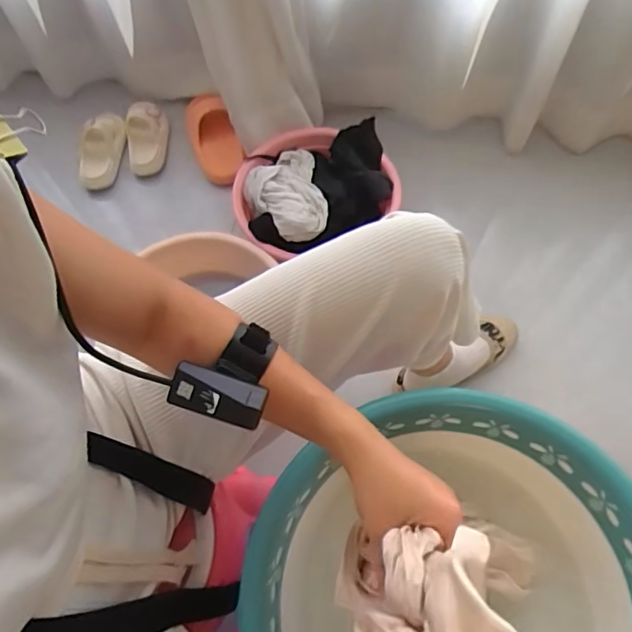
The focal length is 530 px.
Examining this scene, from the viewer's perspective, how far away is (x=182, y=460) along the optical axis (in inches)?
19.86

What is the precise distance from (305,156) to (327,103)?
0.242 meters

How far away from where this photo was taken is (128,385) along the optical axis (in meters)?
0.490

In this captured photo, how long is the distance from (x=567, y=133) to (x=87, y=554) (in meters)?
1.165

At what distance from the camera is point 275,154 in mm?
1036

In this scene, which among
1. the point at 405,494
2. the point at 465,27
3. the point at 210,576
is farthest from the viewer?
the point at 465,27

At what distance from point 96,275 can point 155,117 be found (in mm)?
920

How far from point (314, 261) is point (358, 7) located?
27.00 inches

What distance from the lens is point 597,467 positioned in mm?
486

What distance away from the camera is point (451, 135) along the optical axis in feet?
3.689

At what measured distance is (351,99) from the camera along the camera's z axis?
45.57 inches

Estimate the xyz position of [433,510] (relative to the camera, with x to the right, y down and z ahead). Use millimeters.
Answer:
(85, 141, 385)

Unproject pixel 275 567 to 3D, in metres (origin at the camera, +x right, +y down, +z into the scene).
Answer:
(-0.037, 0.226, 0.476)

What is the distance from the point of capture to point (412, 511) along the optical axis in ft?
1.259

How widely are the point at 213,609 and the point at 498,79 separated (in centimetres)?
104.4

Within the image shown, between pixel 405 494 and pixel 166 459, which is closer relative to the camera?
pixel 405 494

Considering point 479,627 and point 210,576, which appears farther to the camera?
point 210,576

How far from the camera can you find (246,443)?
524 mm

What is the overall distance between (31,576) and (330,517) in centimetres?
38.6

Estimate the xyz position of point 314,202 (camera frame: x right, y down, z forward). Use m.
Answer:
(-0.002, -0.193, 0.907)

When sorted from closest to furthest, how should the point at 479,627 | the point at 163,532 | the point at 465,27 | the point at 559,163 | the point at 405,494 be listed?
1. the point at 479,627
2. the point at 405,494
3. the point at 163,532
4. the point at 465,27
5. the point at 559,163

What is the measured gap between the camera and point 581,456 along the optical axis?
0.492m

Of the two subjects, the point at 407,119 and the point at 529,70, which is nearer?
the point at 529,70
